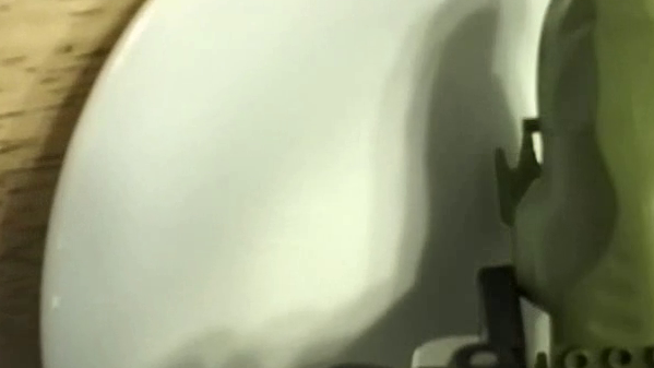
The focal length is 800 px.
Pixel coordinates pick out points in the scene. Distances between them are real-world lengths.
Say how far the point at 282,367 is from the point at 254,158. Straight line: 44mm.
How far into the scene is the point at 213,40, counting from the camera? Its depth is about 140mm.
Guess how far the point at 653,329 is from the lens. It's 131mm away.
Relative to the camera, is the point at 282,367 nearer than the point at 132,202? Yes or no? No.
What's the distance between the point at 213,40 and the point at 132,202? They're about 30mm apart.
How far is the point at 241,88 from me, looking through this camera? 148mm.
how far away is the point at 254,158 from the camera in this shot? Approximately 155mm.
